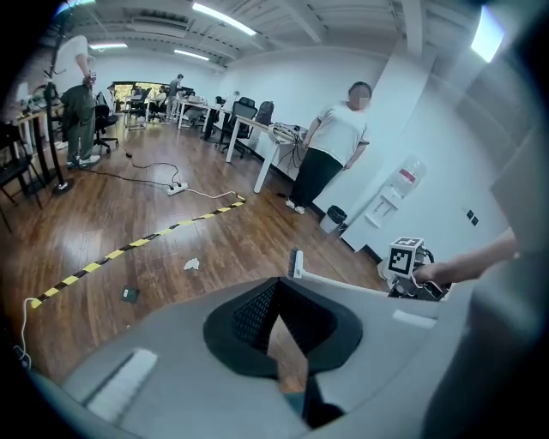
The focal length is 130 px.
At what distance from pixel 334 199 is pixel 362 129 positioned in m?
0.92

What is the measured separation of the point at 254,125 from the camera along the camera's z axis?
4.581 ft

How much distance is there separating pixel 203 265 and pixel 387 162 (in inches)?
80.23

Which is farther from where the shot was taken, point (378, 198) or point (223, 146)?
point (223, 146)

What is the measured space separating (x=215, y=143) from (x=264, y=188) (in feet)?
6.06

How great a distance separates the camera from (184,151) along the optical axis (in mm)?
1679

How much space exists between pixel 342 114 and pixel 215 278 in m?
1.76

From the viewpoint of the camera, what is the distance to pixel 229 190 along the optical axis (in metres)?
1.38

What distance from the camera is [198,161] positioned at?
5.286ft

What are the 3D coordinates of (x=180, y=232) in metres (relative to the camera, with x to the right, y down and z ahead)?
(-0.647, 0.115, 0.768)

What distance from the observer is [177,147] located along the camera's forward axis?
171.6 cm

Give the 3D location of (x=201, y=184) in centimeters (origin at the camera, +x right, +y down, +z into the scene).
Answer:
(-78.9, -33.4, 125.3)

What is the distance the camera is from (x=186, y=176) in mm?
1253

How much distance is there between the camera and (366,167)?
4.371ft

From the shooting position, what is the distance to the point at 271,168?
2578 millimetres

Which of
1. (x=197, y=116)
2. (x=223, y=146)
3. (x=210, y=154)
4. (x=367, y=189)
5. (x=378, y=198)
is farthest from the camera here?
(x=197, y=116)

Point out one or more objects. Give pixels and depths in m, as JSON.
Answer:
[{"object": "person", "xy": [334, 151], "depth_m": 1.182}]

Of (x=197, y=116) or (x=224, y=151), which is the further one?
(x=197, y=116)
